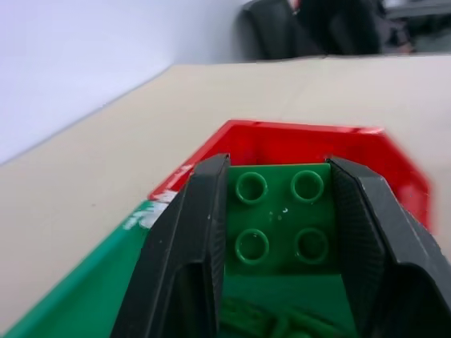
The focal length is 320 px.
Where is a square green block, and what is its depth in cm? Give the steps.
Pixel: (280, 211)
Opposite edges: (278, 165), (282, 274)
Span in the image = sqrt((282 - 278)^2 + (274 - 165)^2) = 109 px
Physical span ≈ 2.9 cm
Distance from the camera = focal length * physical span / span in the image = 320 * 2.9 / 109 = 8.5 cm
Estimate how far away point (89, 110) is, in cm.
57.2
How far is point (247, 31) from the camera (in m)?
0.910
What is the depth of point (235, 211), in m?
0.086
